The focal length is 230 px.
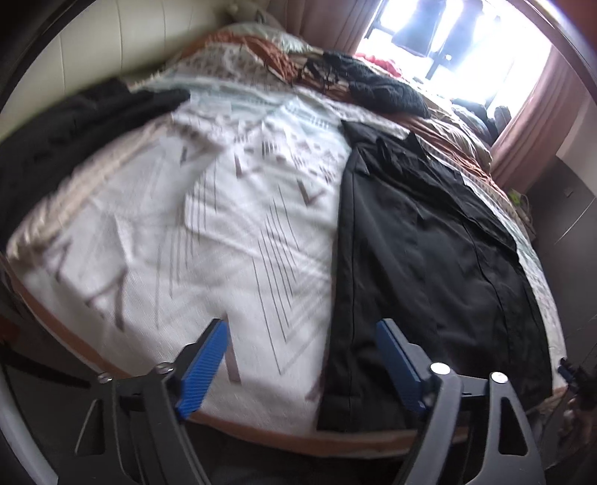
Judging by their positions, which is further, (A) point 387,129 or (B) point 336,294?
(A) point 387,129

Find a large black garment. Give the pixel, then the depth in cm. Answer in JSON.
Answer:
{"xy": [429, 254], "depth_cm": 25.5}

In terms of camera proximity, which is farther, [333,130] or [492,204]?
[492,204]

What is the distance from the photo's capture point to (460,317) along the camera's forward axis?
20.2 centimetres

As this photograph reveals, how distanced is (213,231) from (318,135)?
13.24 inches

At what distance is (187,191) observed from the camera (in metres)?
0.196

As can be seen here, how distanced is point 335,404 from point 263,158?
27.0 cm

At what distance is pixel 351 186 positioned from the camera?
281 millimetres

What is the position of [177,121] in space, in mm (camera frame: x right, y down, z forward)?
(-196, -220, 281)

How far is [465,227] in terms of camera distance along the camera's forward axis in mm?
366

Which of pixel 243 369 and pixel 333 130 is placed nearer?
pixel 243 369

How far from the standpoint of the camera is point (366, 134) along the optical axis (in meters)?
0.435

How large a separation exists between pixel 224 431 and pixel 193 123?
380 mm

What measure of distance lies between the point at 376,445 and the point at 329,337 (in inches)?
3.59

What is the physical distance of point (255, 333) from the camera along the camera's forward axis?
0.141 meters

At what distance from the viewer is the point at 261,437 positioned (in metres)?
0.104

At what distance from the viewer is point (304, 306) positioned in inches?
6.53

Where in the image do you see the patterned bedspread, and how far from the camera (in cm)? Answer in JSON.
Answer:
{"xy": [209, 224], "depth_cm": 18.0}

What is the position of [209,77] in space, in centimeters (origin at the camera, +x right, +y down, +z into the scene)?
(-27.4, -55.3, 49.6)
